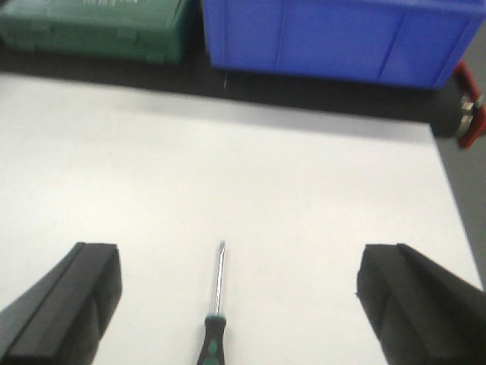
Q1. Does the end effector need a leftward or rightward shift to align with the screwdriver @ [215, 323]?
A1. left

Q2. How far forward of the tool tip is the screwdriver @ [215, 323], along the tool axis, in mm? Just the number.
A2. 229

